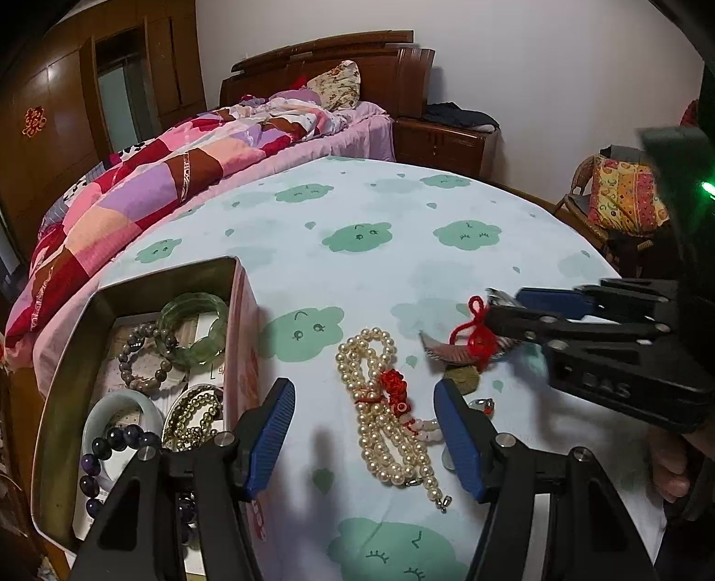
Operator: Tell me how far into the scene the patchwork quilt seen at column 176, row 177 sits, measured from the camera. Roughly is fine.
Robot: around 27 inches
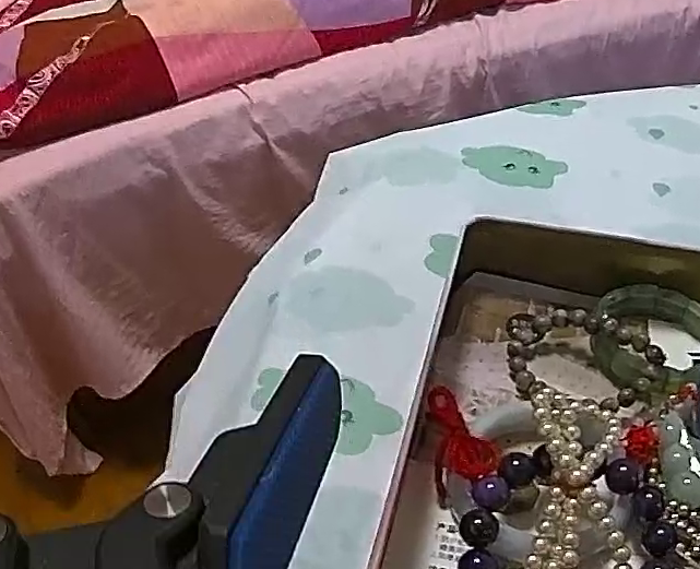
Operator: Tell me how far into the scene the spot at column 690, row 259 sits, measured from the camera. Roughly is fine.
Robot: around 11 inches
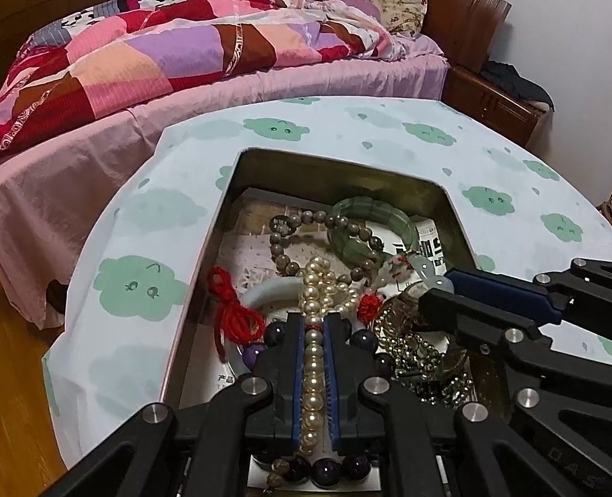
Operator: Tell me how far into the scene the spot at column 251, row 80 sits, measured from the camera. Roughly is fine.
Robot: around 31 inches
